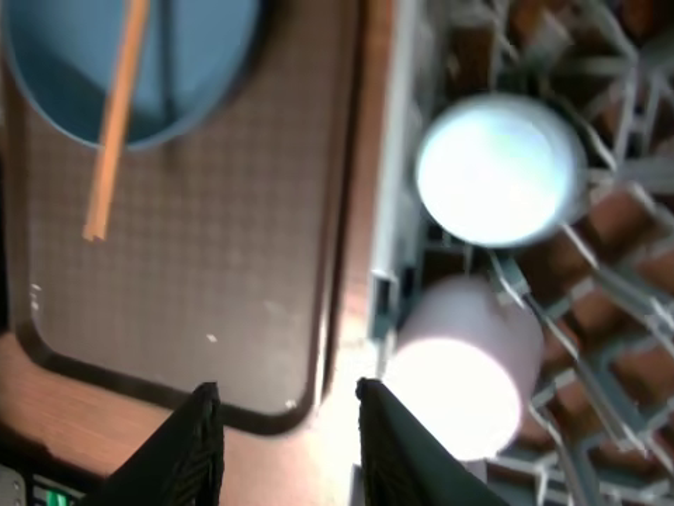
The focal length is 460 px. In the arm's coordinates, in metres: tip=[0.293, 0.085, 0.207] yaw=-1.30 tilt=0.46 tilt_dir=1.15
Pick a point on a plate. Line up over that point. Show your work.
Plate: pixel (174, 58)
Spot straight below the gripper: (376, 295)
Error right in the image ≈ -0.165 m
Error up in the image ≈ 0.139 m
Image right, in the arm's axes = (cos(yaw), sin(yaw)) = (cos(-1.30), sin(-1.30)) = (0.267, -0.964)
Image up, in the arm's axes = (-sin(yaw), cos(yaw)) = (0.964, 0.267)
Move = error right * image right + error up * image up = -0.165 * (0.267, -0.964) + 0.139 * (0.964, 0.267) = (0.090, 0.196) m
Goal = tip + move = (0.293, 0.085) + (0.090, 0.196) = (0.383, 0.281) m
Distance to move = sqrt(0.090^2 + 0.196^2) = 0.216 m
Lined up to begin with (within 0.02 m)? 0.216 >= 0.02, so no
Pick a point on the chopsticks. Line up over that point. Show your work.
Chopsticks: pixel (118, 118)
Spot straight below the gripper: (376, 295)
Error right in the image ≈ -0.176 m
Error up in the image ≈ 0.090 m
Image right, in the arm's axes = (cos(yaw), sin(yaw)) = (cos(-1.30), sin(-1.30)) = (0.267, -0.964)
Image up, in the arm's axes = (-sin(yaw), cos(yaw)) = (0.964, 0.267)
Move = error right * image right + error up * image up = -0.176 * (0.267, -0.964) + 0.090 * (0.964, 0.267) = (0.040, 0.194) m
Goal = tip + move = (0.293, 0.085) + (0.040, 0.194) = (0.333, 0.279) m
Distance to move = sqrt(0.040^2 + 0.194^2) = 0.198 m
Lined up to begin with (within 0.02 m)? 0.198 >= 0.02, so no
